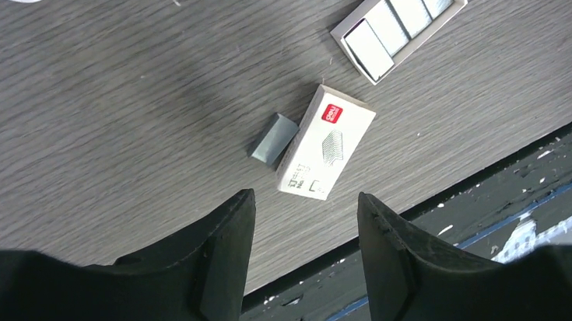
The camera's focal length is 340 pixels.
Counting only the direction the gripper points, the black base plate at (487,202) is ahead of the jaw tips by two inches.
The side-to-side move that centers the gripper on the black base plate is six inches to the right.
Relative to my fingers, the small grey staple strip is on my left.
